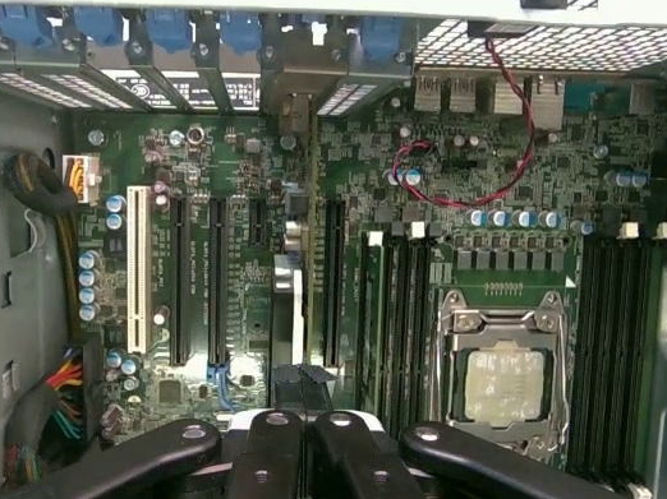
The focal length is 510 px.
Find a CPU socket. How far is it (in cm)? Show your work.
Location: (500, 357)
Edges: (432, 374), (565, 376)
Size in the image = √((565 − 432)² + (376 − 374)²) = 133 px
True size ≈ 7.6 cm
Distance from the camera = focal length × true size / size in the image = 510 × 7.6 / 133 = 29.1 cm
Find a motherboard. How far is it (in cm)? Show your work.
Location: (444, 312)
Edges: (80, 263), (648, 275)
Size in the image = √((648 − 80)² + (275 − 263)²) = 568 px
True size ≈ 30.9 cm
Distance from the camera = focal length × true size / size in the image = 510 × 30.9 / 568 = 27.7 cm
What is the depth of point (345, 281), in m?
0.27
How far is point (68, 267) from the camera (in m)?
0.26
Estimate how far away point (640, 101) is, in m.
0.25
